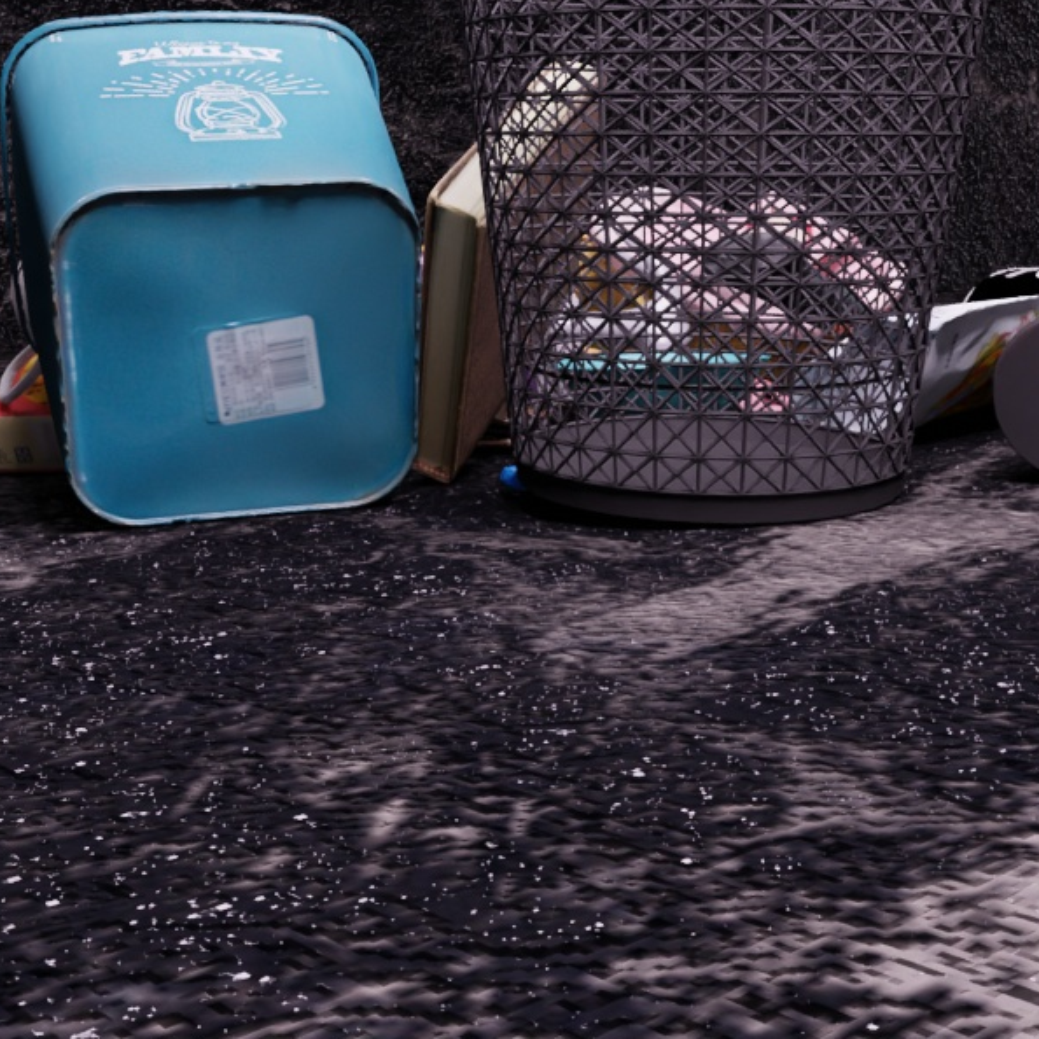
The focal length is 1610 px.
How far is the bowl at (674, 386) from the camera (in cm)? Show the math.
Edge pixels: (556, 371), (764, 371)
True size across the line of sight: about 11.4 cm
Size in the image = 764 - 556 = 208 px
Distance from the camera = focal length * true size / size in the image = 1610 * 11.4 / 208 = 88.2 cm
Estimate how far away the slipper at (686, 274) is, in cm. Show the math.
Edge pixels: (575, 272), (905, 274)
True size across the line of sight: about 21.5 cm
Size in the image = sqrt((905 - 575)^2 + (274 - 272)^2) = 330 px
Distance from the camera = focal length * true size / size in the image = 1610 * 21.5 / 330 = 104.9 cm
